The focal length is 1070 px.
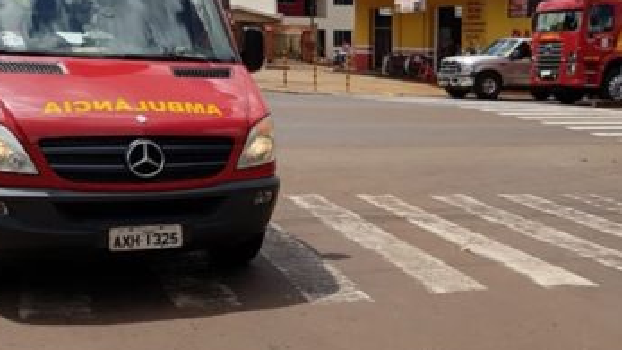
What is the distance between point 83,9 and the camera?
7376 millimetres

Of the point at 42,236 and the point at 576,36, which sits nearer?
the point at 42,236

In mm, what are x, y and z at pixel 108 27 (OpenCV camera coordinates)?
(-1359, -990, 7357)

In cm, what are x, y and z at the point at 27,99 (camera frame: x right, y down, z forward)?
(-164, -44, 636)

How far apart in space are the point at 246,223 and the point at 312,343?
115 centimetres

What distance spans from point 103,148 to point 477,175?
8411 mm

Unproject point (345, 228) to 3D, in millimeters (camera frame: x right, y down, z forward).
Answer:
(305, 478, 9519)

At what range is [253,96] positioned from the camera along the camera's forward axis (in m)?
7.08

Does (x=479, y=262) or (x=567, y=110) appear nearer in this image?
(x=479, y=262)

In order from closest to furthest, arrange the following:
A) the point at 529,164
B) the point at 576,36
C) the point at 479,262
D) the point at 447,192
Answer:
the point at 479,262, the point at 447,192, the point at 529,164, the point at 576,36

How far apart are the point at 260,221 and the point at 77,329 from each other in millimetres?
1363

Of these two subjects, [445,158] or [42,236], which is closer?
[42,236]

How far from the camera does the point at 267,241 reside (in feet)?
28.7

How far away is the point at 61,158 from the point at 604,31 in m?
24.9

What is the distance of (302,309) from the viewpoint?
6582 millimetres

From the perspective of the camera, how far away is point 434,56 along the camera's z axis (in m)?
42.4

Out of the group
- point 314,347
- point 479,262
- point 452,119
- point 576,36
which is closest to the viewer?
point 314,347

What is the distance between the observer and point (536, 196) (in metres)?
12.2

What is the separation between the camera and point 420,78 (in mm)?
41813

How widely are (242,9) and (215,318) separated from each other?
6029cm

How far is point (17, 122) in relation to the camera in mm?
6183

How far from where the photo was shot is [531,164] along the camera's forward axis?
15.4 meters

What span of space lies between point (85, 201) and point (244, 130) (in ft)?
3.49
